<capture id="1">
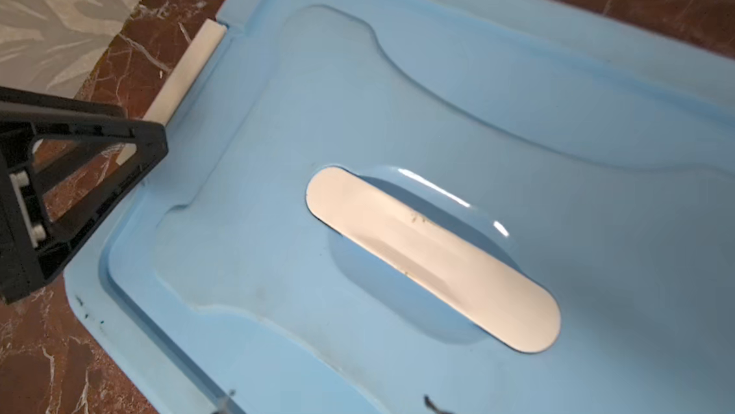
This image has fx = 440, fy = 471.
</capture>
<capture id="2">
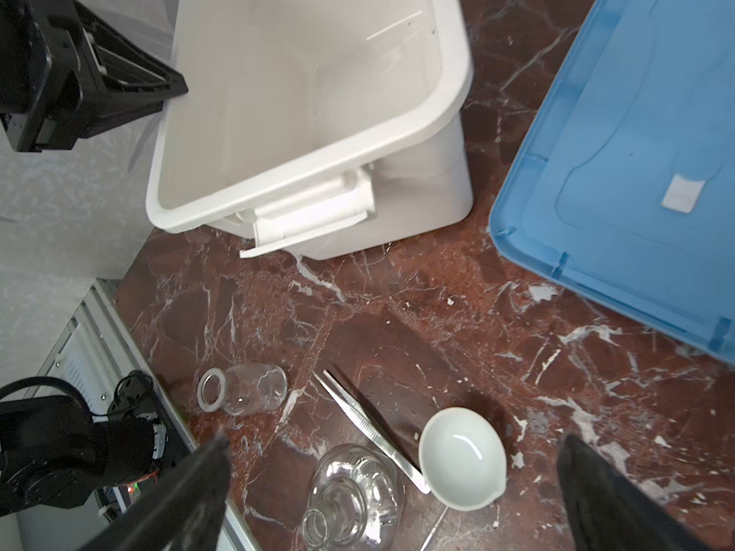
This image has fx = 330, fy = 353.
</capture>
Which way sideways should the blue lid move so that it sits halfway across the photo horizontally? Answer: left
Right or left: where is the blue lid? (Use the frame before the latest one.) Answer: right
